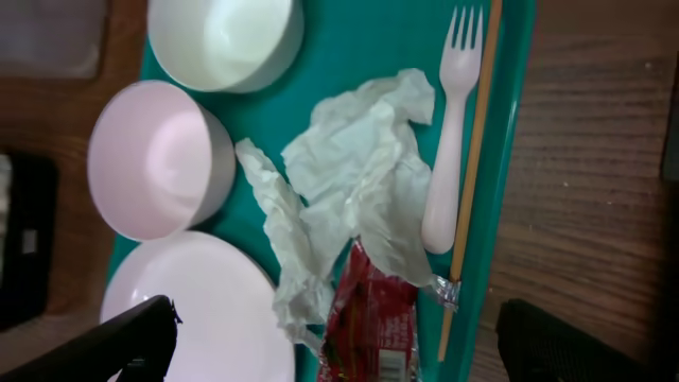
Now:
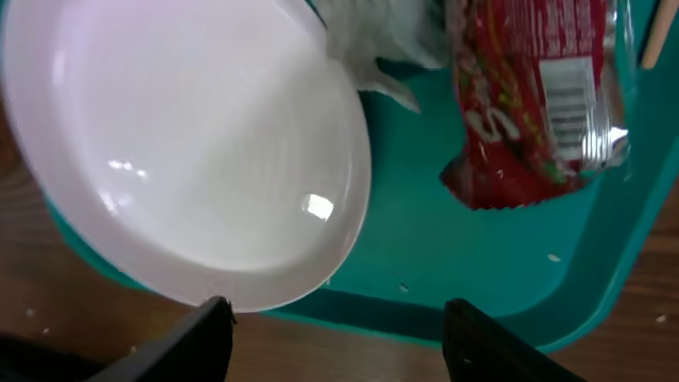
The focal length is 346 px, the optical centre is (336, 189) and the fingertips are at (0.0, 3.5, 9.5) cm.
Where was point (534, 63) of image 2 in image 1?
[376, 350]
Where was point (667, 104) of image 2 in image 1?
out of view
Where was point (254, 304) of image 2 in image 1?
out of view
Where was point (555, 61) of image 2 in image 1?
[388, 350]
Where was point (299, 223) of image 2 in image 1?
out of view
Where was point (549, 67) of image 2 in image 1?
[384, 353]
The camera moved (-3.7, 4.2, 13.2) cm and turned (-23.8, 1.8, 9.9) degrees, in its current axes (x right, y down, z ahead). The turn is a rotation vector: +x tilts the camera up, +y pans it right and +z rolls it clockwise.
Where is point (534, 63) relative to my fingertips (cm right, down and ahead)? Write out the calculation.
In image 1: (376, 350)
Lens distortion: small
With the camera's turn undone = (376, 350) rotated by (23.8, -1.8, -9.9) degrees = (375, 189)
Disparity in x = 375 − 534 = -159 px
Pixels from centre = 375 − 336 = 39 px
Depth = (focal length × move right − pixels from centre × move ahead) / disparity = (346 × (-3.7) − 39 × 13.2) / (-159) = (-1280.2 − 514.8) / (-159) = -1795 / (-159) = 11.3 cm
Right of the camera = (x − centre x) × depth / focal length = (534 − 336) × 11.3 / 346 = 6.5 cm
Down from the camera = (y − centre y) × depth / focal length = (63 − 189) × 11.3 / 346 = -4.1 cm
Offset = (right, down, depth) − fingertips = (6.5, -4.1, 11.3) − (0.0, 3.5, 9.5) = (6.5, -7.6, 1.8) cm
Would closing now pinch that exact spot? no
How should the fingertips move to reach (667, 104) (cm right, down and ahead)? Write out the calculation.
In image 1: out of view, so can't triangulate
Depth by eye ≈ 11.9 cm
Right of the camera = (x − centre x) × depth / focal length = (667 − 336) × 11.9 / 346 = 11.4 cm
Down from the camera = (y − centre y) × depth / focal length = (104 − 189) × 11.9 / 346 = -2.9 cm
Offset = (right, down, depth) − fingertips = (11.4, -2.9, 11.9) − (0.0, 3.5, 9.5) = (11.4, -6.4, 2.4) cm
Would closing now pinch that exact spot? no
